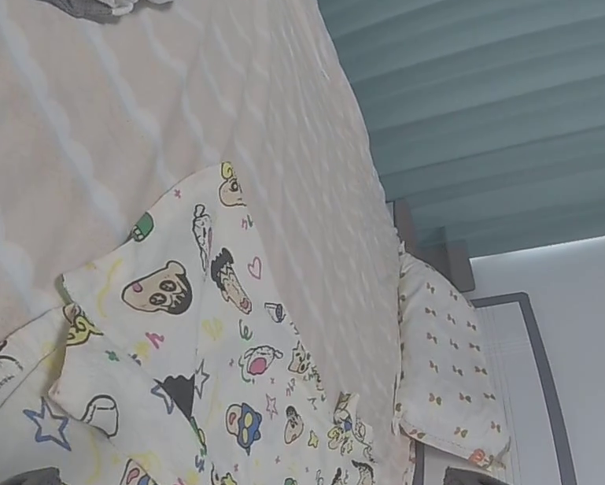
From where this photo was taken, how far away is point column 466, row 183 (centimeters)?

168.7 centimeters.

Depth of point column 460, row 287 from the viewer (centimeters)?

161.5 centimeters.

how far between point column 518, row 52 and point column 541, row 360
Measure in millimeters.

1074 millimeters.

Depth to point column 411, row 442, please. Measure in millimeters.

1056 millimeters.

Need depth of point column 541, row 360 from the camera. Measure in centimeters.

127.4 centimeters.

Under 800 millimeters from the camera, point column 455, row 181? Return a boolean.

False

